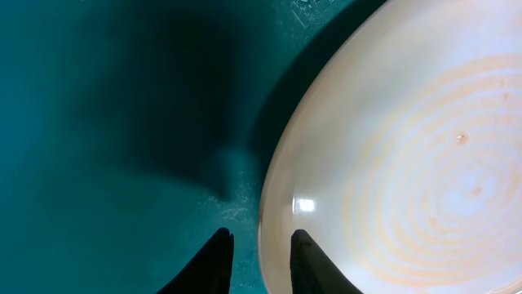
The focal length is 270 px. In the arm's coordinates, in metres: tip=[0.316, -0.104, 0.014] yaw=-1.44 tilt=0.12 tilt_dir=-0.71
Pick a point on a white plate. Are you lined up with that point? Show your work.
White plate: at (408, 163)
Going straight down, the gripper lands at: (258, 222)
Error right in the image: about 0.059 m
Error up in the image: about 0.024 m
Image right, in the arm's axes = (cos(yaw), sin(yaw)) = (cos(-1.44), sin(-1.44)) = (0.130, -0.991)
Image up, in the arm's axes = (-sin(yaw), cos(yaw)) = (0.991, 0.130)
Move = error right * image right + error up * image up = 0.059 * (0.130, -0.991) + 0.024 * (0.991, 0.130) = (0.031, -0.055) m
Goal = tip + move = (0.316, -0.104) + (0.031, -0.055) = (0.347, -0.159) m
Length of the move = sqrt(0.031^2 + (-0.055)^2) = 0.063 m
Lined up (within 0.02 m)? 0.063 >= 0.02, so no
